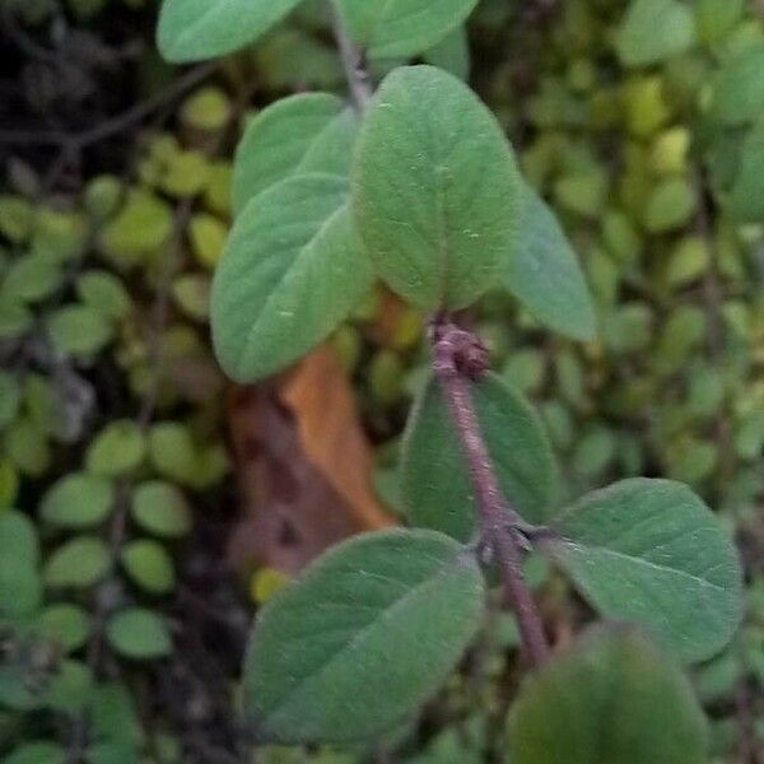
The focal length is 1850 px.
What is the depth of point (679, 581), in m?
0.225
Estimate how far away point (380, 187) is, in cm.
22.0
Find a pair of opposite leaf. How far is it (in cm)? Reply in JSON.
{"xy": [438, 610], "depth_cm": 21.4}
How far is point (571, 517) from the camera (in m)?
0.228
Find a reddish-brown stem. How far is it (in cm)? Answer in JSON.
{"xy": [485, 483], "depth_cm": 21.1}
